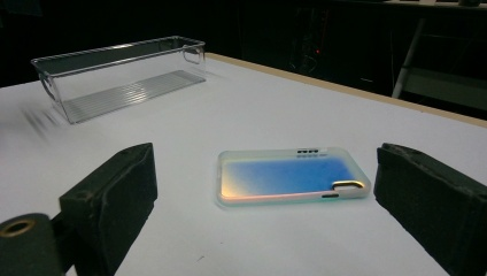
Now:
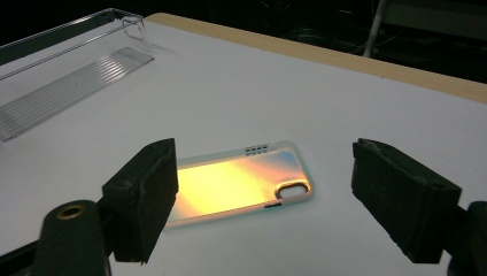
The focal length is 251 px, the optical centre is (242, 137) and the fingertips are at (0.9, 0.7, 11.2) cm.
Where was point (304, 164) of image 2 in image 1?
[356, 167]
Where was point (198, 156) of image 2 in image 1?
[250, 151]
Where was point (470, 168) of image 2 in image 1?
out of view
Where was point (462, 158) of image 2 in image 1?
out of view
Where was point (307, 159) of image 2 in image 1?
[358, 163]
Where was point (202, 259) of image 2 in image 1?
[260, 234]
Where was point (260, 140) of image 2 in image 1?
[310, 145]
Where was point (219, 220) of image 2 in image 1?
[276, 203]
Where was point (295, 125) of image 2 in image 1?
[343, 138]
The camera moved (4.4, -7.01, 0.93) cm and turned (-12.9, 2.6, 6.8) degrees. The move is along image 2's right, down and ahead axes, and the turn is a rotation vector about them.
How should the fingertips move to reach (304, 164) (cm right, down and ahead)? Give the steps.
Same point in image 1: (356, 167)
Lens distortion: small
Without the rotation = (356, 167) rotated by (12.9, -2.6, -6.8) degrees = (342, 97)
Disparity in y = 97 - 164 = -67 px
Pixels from centre = 97 - 137 = -40 px
Depth = (focal length × move down - pixels from centre × move ahead) / disparity = (251 × (-7.01) - (-40) × 0.93) / (-67) = (-1759.51 - (-37.2)) / (-67) = -1722.31 / (-67) = 25.7 cm
Right of the camera = (x - centre x) × depth / focal length = (304 - 242) × 25.7 / 251 = 6.3 cm
Down from the camera = (y - centre y) × depth / focal length = (164 - 137) × 25.7 / 251 = 2.8 cm
Offset = (right, down, depth) - fingertips = (6.3, 2.8, 25.7) - (0.9, 0.7, 11.2) = (5.4, 2.1, 14.5) cm
If I closed now, would that point be between the fingertips? no
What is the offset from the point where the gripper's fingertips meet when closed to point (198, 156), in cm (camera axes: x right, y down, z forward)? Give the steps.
Same point in image 1: (250, 151)
Lens distortion: small
Without the rotation = (250, 151) rotated by (12.9, -2.6, -6.8) degrees = (237, 94)
Disparity in y = 94 - 156 = -62 px
Pixels from centre = 94 - 137 = -43 px
Depth = (focal length × move down - pixels from centre × move ahead) / disparity = (251 × (-7.01) - (-43) × 0.93) / (-62) = (-1759.51 - (-39.99)) / (-62) = -1719.52 / (-62) = 27.7 cm
Right of the camera = (x - centre x) × depth / focal length = (198 - 242) × 27.7 / 251 = -4.9 cm
Down from the camera = (y - centre y) × depth / focal length = (156 - 137) × 27.7 / 251 = 2.1 cm
Offset = (right, down, depth) - fingertips = (-4.9, 2.1, 27.7) - (0.9, 0.7, 11.2) = (-5.8, 1.4, 16.5) cm
If I closed now, would that point be between the fingertips? no
